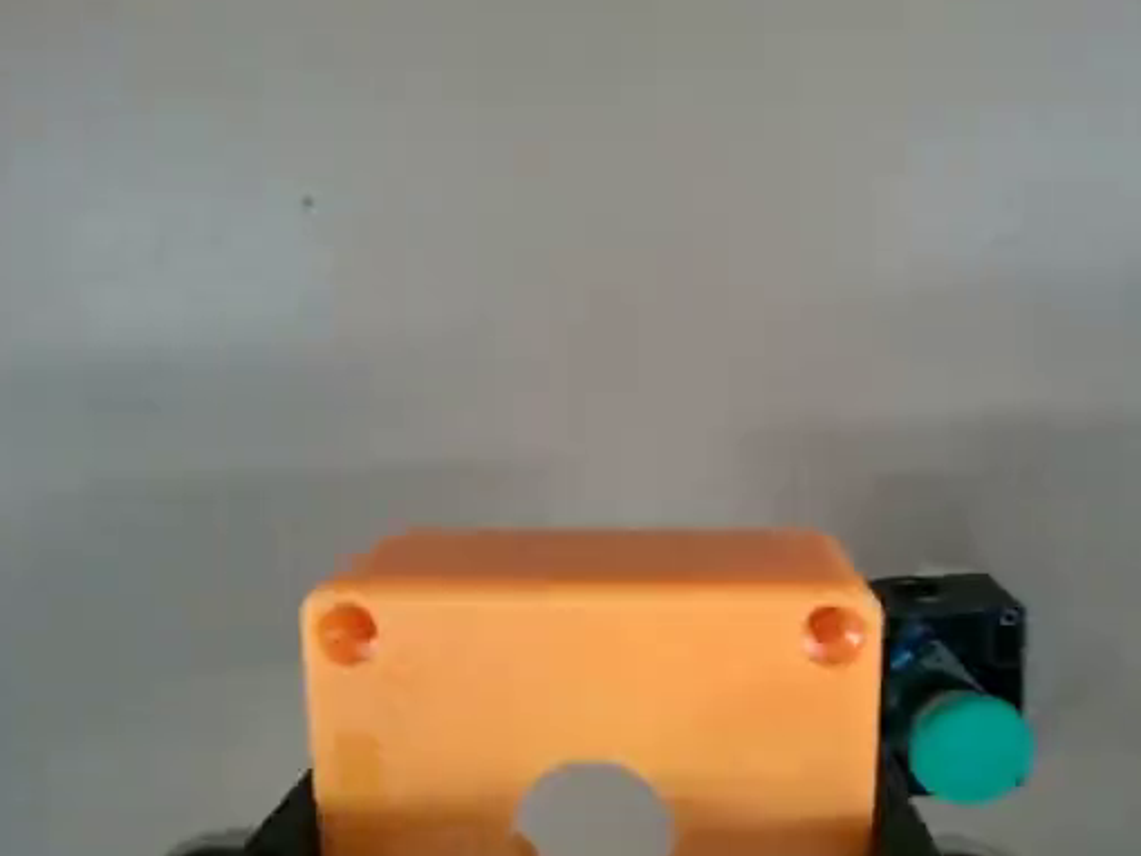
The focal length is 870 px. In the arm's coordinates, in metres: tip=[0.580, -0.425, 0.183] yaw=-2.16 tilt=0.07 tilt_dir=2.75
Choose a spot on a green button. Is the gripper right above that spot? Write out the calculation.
Green button: pixel (973, 745)
Where the gripper would land: (614, 758)
Offset right in the image ≈ 0.106 m
Offset up in the image ≈ -0.056 m
Image right, in the arm's axes = (cos(yaw), sin(yaw)) = (cos(-2.16), sin(-2.16)) = (-0.556, -0.831)
Image up, in the arm's axes = (-sin(yaw), cos(yaw)) = (0.831, -0.556)
Move = offset right · image right + offset up · image up = 0.106 · (-0.556, -0.831) + (-0.056) · (0.831, -0.556) = (-0.105, -0.057) m
Goal = tip + move = (0.580, -0.425) + (-0.105, -0.057) = (0.475, -0.482) m
Length of the move = √((-0.105)² + (-0.057)²) = 0.119 m
Lined up (within 0.02 m)? 0.119 ≥ 0.02, so no
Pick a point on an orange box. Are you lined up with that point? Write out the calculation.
Orange box: pixel (480, 659)
Where the gripper would land: (614, 758)
Offset right in the image ≈ -0.015 m
Offset up in the image ≈ 0.035 m
Image right, in the arm's axes = (cos(yaw), sin(yaw)) = (cos(-2.16), sin(-2.16)) = (-0.556, -0.831)
Image up, in the arm's axes = (-sin(yaw), cos(yaw)) = (0.831, -0.556)
Move = offset right · image right + offset up · image up = -0.015 · (-0.556, -0.831) + 0.035 · (0.831, -0.556) = (0.037, -0.007) m
Goal = tip + move = (0.580, -0.425) + (0.037, -0.007) = (0.617, -0.432) m
Length of the move = √(0.037² + (-0.007)²) = 0.038 m
Lined up (within 0.02 m)? 0.038 ≥ 0.02, so no
